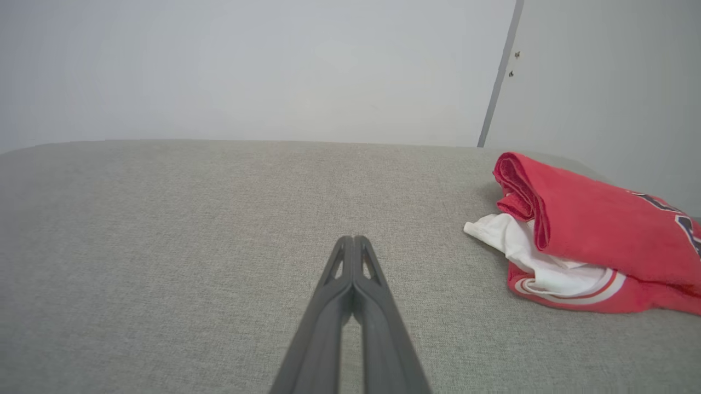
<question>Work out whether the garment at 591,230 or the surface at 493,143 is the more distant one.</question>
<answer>surface at 493,143</answer>
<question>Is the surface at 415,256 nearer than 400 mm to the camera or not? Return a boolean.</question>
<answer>true</answer>
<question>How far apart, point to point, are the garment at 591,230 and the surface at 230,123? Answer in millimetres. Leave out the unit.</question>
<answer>682</answer>
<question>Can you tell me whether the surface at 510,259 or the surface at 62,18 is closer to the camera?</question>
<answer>surface at 510,259</answer>
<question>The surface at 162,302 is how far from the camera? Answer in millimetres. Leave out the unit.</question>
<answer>197</answer>
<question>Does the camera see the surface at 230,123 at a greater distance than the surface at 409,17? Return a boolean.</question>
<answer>true</answer>
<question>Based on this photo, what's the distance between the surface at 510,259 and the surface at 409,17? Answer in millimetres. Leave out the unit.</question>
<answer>495</answer>
